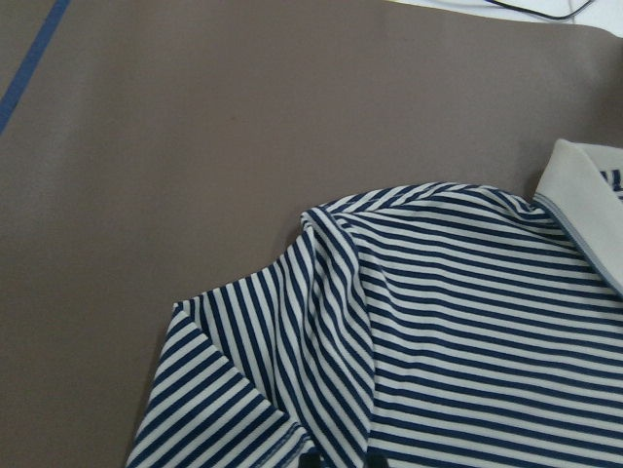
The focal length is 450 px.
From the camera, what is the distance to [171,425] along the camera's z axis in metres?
0.179

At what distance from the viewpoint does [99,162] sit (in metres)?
0.235

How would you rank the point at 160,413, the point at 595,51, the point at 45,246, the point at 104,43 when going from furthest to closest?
the point at 595,51 → the point at 104,43 → the point at 45,246 → the point at 160,413

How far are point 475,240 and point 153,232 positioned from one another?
0.161 metres

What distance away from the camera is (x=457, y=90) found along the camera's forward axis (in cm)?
27.4

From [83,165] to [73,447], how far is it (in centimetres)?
13.4

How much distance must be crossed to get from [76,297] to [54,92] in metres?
0.123

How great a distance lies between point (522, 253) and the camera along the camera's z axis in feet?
0.753

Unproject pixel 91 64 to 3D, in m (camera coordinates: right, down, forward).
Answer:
(-0.127, -0.099, 0.262)

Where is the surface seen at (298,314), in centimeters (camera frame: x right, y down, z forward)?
(-0.6, 3.4, 19.9)

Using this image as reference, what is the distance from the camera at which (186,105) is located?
25.4 cm

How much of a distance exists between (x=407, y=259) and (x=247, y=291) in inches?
3.13

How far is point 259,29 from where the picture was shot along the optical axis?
0.283 m

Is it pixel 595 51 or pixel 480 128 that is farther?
pixel 595 51

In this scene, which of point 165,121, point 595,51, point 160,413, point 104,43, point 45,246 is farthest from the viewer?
point 595,51

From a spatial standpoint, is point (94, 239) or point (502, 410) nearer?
point (502, 410)

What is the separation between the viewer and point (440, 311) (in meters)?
0.213

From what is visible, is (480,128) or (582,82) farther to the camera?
(582,82)

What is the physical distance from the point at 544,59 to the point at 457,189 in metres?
0.130

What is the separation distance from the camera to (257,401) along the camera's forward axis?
7.28 inches

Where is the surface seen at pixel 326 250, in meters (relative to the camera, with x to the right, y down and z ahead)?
(0.007, 0.006, 0.213)

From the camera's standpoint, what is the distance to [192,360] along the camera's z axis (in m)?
0.190

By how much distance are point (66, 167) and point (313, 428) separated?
0.581 feet
